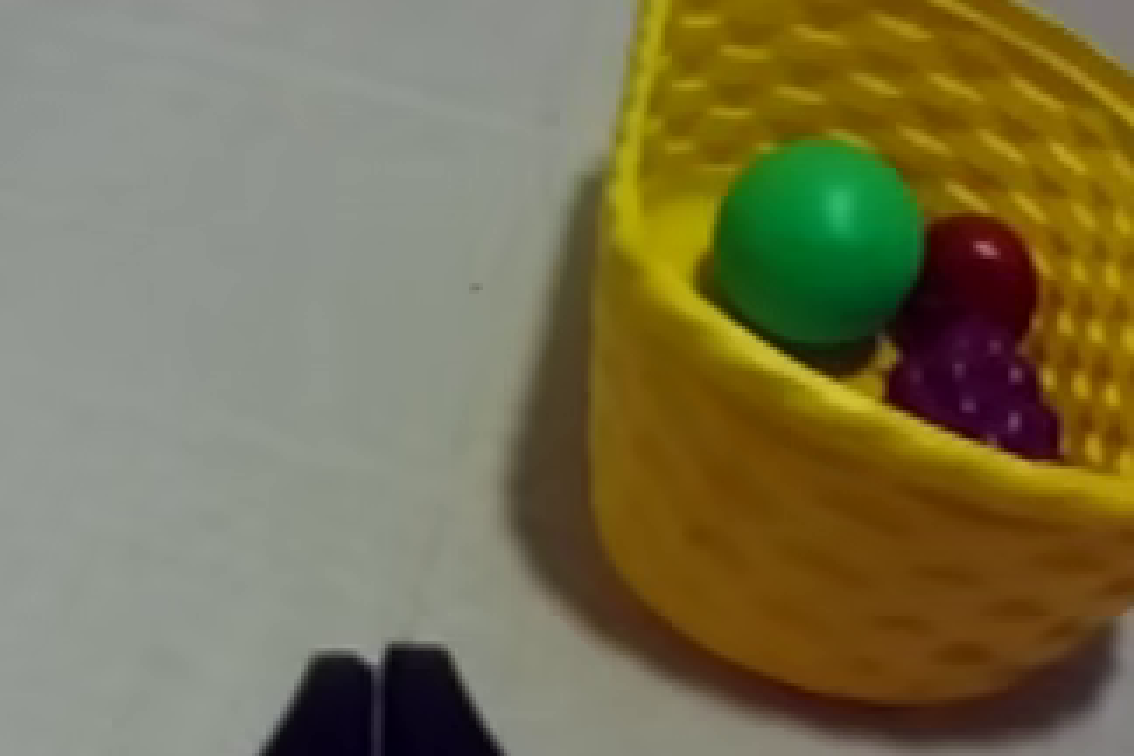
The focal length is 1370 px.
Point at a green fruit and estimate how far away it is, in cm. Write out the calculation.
Position in the image: (820, 218)
Edges: (715, 243), (922, 243)
Apparent size = 922 - 715 = 207 px
True size ≈ 6.2 cm
Distance from the camera = focal length · true size / apparent size = 1370 · 6.2 / 207 = 41.0 cm
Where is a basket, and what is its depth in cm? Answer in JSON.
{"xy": [887, 561], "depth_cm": 27.1}
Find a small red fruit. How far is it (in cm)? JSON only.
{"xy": [974, 285], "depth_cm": 39.6}
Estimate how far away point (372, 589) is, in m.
0.326
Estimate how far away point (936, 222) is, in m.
0.415
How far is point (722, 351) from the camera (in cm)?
25.3
